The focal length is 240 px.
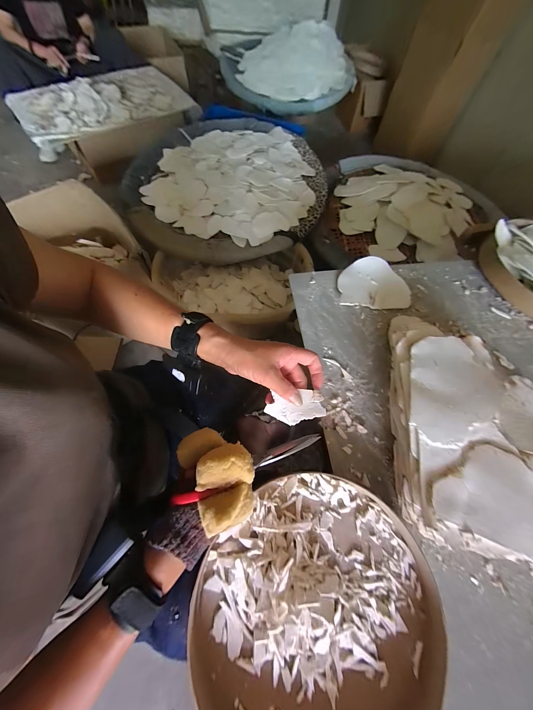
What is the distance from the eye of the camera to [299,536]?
1.112 ft

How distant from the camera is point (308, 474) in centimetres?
37.5

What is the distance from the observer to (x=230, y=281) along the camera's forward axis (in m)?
0.946

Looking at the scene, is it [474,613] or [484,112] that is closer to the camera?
[474,613]

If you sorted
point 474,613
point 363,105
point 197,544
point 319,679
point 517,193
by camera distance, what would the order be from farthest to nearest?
point 363,105, point 517,193, point 474,613, point 319,679, point 197,544

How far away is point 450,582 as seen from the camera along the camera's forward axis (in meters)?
0.340

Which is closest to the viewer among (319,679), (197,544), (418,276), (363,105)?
(197,544)

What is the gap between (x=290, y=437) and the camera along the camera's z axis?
0.704m

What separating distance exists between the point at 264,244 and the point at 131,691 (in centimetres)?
136.4

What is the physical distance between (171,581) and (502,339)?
678 millimetres

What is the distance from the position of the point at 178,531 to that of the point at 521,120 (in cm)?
225.4

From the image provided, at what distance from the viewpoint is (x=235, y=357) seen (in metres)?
0.281

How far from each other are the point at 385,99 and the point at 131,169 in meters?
1.663

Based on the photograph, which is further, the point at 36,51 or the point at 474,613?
the point at 36,51

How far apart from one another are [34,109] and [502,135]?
2636 mm

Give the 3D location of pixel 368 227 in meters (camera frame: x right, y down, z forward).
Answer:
(0.406, -0.506, 0.955)

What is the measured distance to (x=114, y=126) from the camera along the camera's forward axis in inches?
53.24

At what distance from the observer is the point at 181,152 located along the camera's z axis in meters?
1.166

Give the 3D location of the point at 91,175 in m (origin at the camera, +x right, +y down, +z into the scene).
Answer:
(-1.164, -1.196, 1.604)

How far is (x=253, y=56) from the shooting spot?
1746 mm

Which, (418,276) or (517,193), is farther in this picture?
(517,193)

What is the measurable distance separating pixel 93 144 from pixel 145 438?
1836 mm

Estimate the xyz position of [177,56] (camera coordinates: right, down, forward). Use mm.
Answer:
(-668, -2246, 1809)
